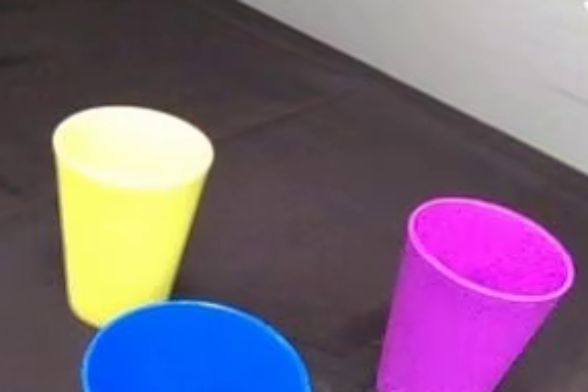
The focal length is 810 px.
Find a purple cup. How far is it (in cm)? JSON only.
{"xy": [476, 339], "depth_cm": 29.6}
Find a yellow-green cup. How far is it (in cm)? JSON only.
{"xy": [134, 165], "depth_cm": 35.5}
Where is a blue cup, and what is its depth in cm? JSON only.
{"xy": [197, 390], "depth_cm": 26.5}
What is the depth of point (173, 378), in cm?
26.2
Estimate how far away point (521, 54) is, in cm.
84.0
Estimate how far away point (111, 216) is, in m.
0.309
